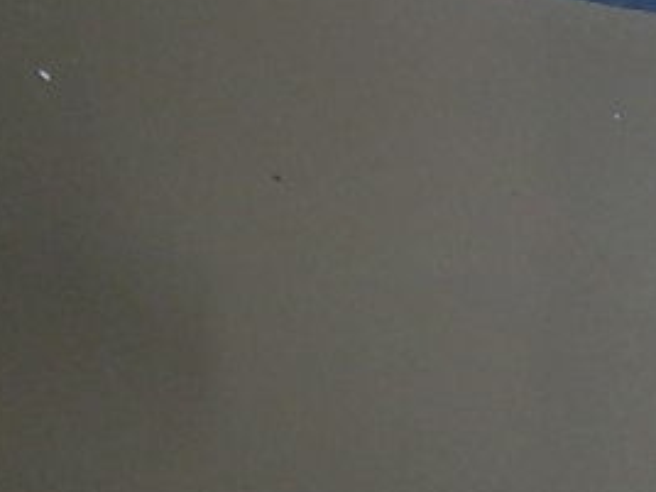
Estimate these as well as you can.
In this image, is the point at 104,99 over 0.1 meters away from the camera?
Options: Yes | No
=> Yes
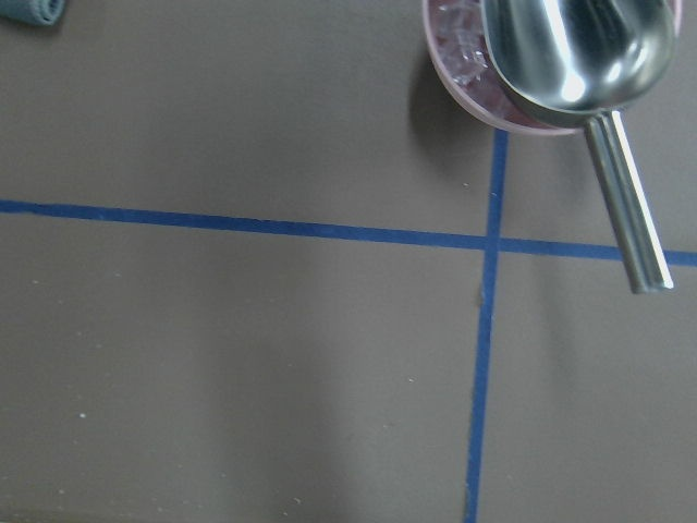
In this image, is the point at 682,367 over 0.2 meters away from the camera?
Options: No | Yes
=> Yes
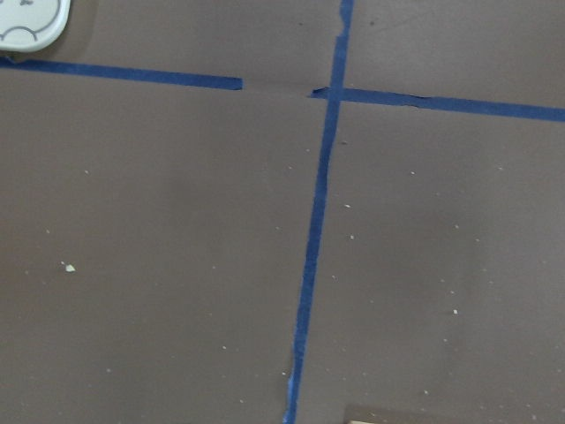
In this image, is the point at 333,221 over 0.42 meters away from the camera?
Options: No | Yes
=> No
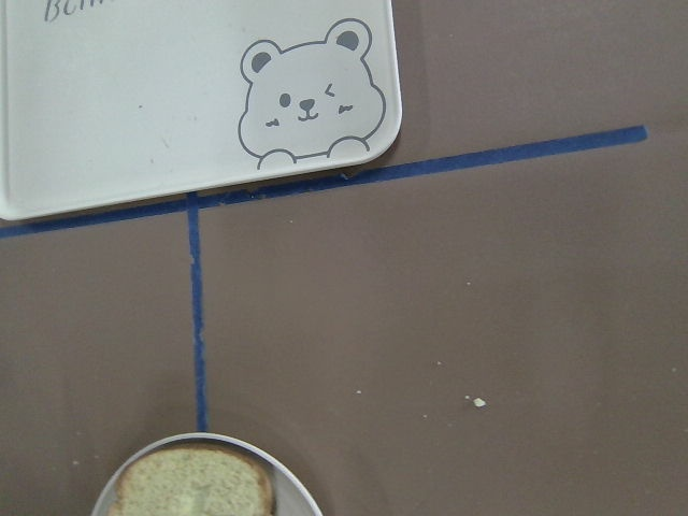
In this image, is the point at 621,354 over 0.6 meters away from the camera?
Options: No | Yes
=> No
